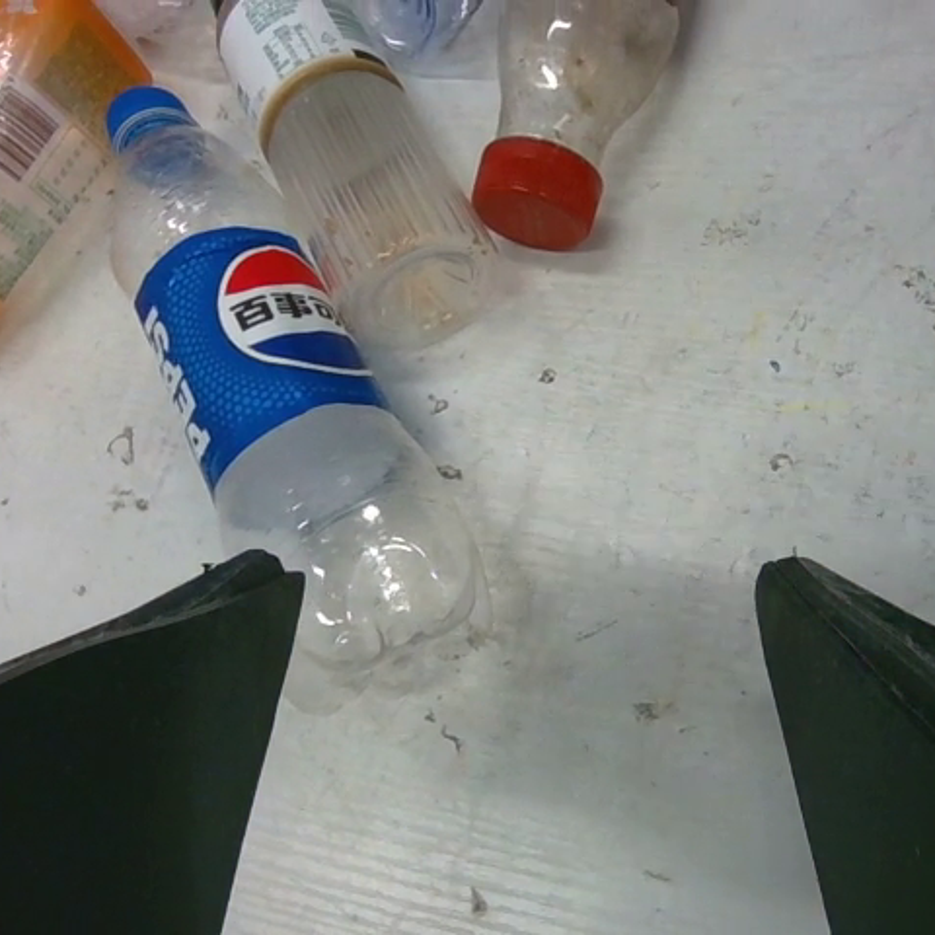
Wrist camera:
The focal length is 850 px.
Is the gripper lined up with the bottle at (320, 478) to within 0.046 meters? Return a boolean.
False
